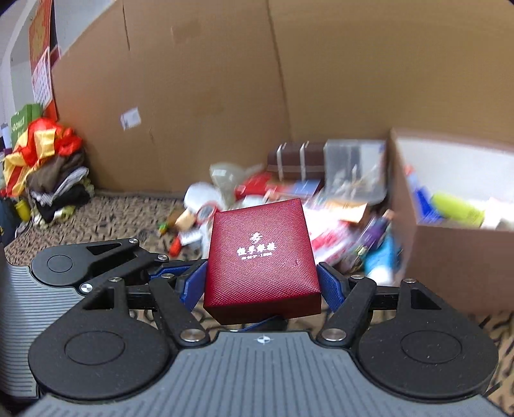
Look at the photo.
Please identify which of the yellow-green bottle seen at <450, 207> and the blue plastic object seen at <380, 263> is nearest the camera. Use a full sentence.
Of the blue plastic object seen at <380, 263> and the yellow-green bottle seen at <450, 207>, the one nearer the lens is the yellow-green bottle.
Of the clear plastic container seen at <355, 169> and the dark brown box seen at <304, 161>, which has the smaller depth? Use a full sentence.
The nearer to the camera, of the clear plastic container seen at <355, 169> and the dark brown box seen at <304, 161>, is the clear plastic container.
